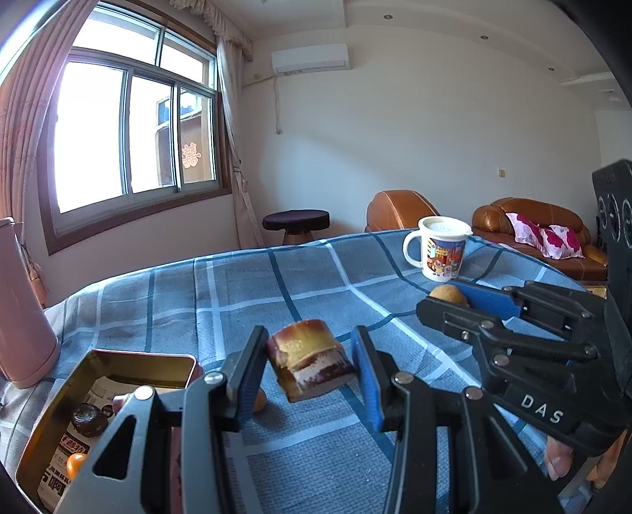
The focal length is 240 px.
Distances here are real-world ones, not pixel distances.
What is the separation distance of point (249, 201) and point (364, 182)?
116.6 cm

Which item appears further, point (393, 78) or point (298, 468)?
point (393, 78)

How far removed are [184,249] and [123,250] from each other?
1.812 feet

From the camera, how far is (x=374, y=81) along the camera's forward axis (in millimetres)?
1820

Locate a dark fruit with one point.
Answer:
[89,415]

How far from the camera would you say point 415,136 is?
1980 millimetres

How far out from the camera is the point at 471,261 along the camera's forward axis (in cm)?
39.0

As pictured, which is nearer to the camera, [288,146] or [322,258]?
[322,258]

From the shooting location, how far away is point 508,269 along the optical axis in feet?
1.040

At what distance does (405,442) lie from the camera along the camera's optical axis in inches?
1.91

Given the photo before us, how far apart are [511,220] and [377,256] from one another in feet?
7.278

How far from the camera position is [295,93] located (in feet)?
6.528

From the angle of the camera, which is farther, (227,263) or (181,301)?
(227,263)

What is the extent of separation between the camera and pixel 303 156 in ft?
7.381

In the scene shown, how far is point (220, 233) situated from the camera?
6.700ft

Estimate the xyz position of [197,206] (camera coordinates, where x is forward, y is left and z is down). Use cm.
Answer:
(168.1, 86.3, -49.8)

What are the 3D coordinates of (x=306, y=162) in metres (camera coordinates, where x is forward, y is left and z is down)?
(2.270, 0.027, -1.089)

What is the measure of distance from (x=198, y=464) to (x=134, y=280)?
1.258ft

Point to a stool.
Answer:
(296, 223)

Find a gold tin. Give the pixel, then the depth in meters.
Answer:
(130, 362), 0.178 meters
